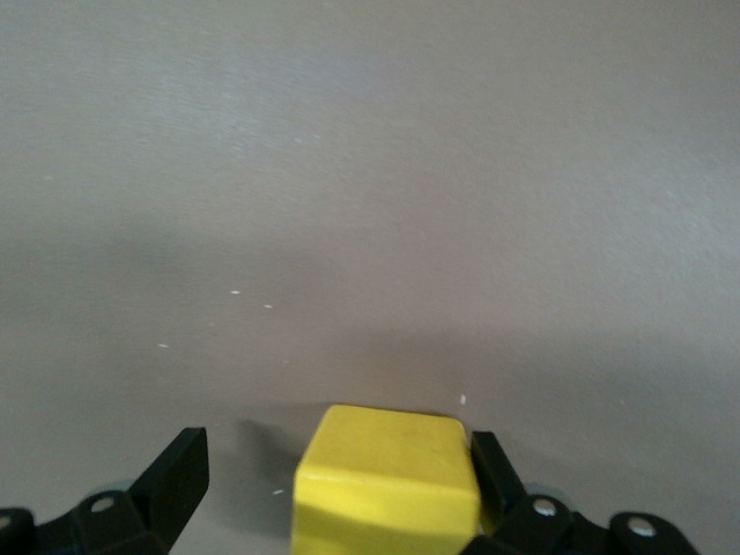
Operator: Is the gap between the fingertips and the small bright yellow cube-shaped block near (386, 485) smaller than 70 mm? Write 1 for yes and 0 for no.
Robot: 1
